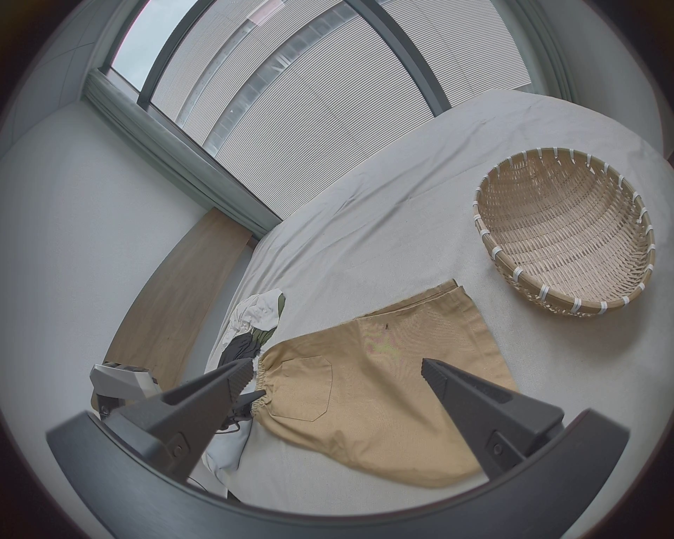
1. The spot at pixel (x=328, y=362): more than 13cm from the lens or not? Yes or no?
Yes
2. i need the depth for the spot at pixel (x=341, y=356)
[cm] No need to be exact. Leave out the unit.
30
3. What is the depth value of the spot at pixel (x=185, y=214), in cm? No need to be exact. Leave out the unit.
106
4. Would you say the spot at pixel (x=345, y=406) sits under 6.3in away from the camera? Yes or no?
No
